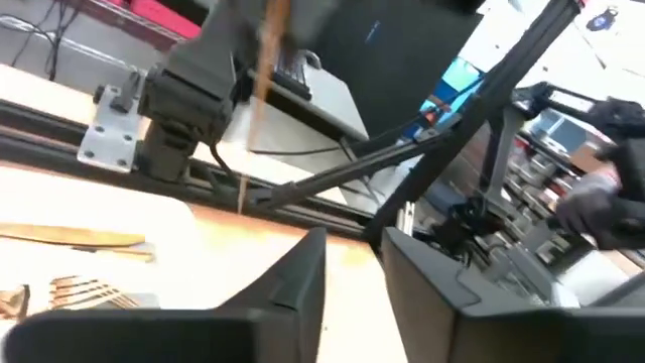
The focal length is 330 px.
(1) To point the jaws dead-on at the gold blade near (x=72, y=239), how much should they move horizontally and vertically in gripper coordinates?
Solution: left 22.5 centimeters, down 8.2 centimeters
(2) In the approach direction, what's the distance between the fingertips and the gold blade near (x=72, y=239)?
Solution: 14.4 centimeters
